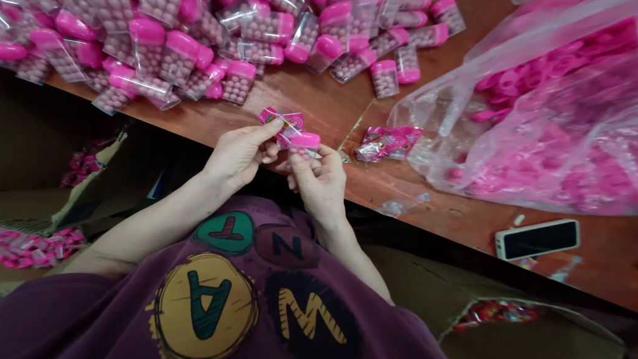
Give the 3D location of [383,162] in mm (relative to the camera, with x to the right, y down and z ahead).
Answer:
(108, -40, 404)

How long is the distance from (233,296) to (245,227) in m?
0.102

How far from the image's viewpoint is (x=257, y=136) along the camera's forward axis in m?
0.227

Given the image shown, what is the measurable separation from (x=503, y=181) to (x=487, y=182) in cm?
2.4

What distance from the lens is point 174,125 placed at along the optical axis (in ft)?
0.852

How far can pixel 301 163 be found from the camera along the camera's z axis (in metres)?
0.258

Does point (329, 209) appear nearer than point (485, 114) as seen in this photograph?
Yes

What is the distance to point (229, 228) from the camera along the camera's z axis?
0.214 metres

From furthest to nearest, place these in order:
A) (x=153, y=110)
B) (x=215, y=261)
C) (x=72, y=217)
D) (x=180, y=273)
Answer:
(x=72, y=217) → (x=153, y=110) → (x=215, y=261) → (x=180, y=273)

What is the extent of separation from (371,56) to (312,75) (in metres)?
0.097

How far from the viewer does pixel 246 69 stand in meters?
0.268

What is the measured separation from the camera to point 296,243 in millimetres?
278

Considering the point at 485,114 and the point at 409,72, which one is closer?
the point at 409,72

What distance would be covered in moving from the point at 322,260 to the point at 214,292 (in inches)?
5.90

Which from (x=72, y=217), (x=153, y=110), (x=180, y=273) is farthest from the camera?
(x=72, y=217)

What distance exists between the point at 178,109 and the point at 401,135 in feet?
1.162

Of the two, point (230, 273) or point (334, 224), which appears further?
point (334, 224)

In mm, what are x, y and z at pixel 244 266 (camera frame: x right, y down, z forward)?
(-75, 120, 187)

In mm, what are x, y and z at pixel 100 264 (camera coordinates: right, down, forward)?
(-232, 125, 152)

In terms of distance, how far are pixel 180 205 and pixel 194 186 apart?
0.037 metres

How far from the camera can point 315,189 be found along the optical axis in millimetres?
252

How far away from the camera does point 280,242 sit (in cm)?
26.4

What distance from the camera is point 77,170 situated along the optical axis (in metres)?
0.438
